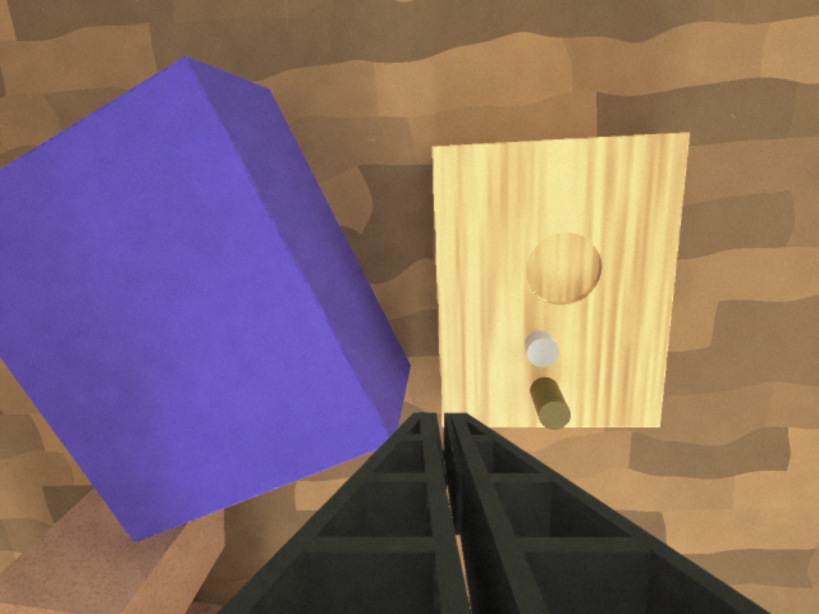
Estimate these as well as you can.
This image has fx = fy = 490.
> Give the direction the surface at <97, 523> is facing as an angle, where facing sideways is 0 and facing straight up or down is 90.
~0°
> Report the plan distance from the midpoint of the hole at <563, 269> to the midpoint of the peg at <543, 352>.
~3.3 cm
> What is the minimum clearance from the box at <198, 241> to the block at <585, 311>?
~1.6 cm
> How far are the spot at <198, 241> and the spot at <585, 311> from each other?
~14.8 cm
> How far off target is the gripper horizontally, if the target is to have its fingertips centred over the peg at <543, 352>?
~4.0 cm
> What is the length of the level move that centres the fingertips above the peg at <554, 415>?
~4.9 cm
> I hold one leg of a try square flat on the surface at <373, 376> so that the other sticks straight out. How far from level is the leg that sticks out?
~0°
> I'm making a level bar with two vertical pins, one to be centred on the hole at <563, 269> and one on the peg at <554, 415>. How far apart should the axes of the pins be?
~5.3 cm
